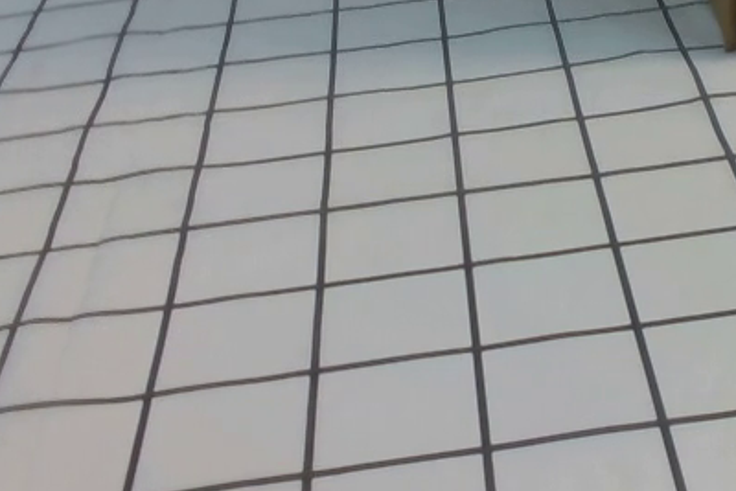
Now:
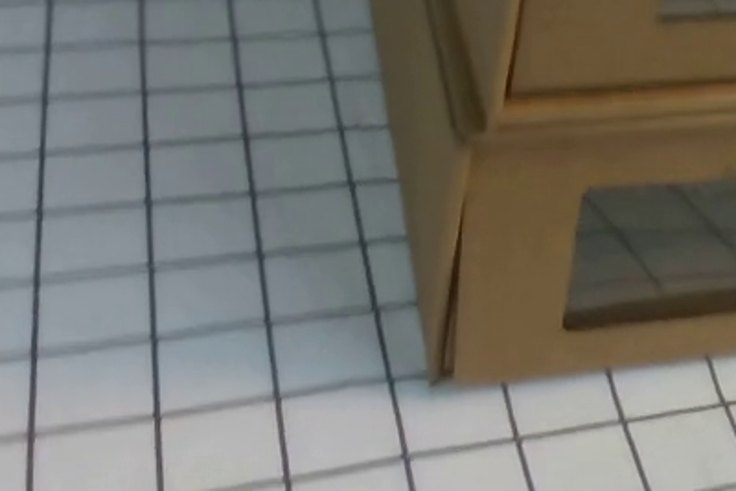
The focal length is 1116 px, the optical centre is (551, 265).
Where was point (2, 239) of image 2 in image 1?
out of view
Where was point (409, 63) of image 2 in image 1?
out of view
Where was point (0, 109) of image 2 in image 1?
out of view
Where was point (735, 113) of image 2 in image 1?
out of view
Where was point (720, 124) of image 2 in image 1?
out of view
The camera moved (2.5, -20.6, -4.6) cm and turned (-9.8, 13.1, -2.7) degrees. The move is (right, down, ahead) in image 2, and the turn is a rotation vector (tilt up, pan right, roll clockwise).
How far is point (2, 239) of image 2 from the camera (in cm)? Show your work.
In image 1: out of view, so can't triangulate
Depth ≈ 49.4 cm
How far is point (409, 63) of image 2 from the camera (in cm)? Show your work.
In image 1: out of view, so can't triangulate
Depth ≈ 48.8 cm
